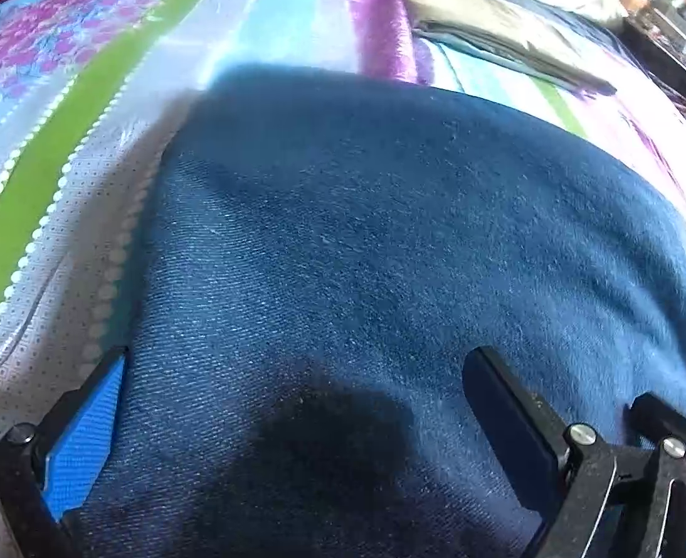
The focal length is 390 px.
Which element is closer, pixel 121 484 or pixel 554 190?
pixel 121 484

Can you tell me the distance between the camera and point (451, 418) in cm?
10.3

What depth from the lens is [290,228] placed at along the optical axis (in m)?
0.12

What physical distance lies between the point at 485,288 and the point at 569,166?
8.3cm

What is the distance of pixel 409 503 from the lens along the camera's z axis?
0.09 metres

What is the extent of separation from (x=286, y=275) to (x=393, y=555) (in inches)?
3.47

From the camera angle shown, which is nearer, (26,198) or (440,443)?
(440,443)

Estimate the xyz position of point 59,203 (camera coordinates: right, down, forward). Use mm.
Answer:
(-133, -34, 143)

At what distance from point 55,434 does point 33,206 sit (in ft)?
0.45

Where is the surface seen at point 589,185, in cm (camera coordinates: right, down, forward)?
(11.5, -4.0, 14.7)

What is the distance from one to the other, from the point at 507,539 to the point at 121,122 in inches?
10.09

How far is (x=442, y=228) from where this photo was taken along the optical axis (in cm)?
13.1

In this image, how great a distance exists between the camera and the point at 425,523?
8.6cm

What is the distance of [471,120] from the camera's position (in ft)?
0.51

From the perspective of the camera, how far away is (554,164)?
0.15 m

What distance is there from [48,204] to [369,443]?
0.17 m

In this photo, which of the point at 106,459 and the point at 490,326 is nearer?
the point at 106,459

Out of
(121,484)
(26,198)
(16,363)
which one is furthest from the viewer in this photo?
(26,198)

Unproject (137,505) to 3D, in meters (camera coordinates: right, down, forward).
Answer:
(-0.050, 0.059, 0.075)

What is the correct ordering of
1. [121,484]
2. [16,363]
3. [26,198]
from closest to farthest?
[121,484] < [16,363] < [26,198]

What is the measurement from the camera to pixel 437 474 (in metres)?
0.09

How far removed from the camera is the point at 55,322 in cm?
11.5

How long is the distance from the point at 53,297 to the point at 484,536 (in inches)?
6.68
